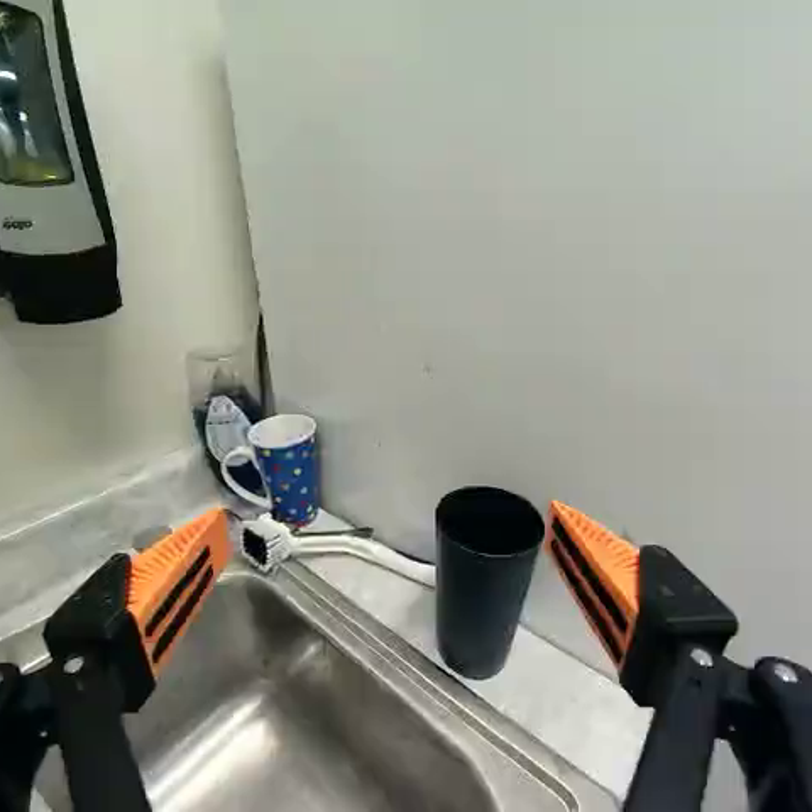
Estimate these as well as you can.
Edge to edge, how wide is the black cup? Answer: 79 millimeters
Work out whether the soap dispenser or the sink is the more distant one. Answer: the sink
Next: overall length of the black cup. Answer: 182 millimeters
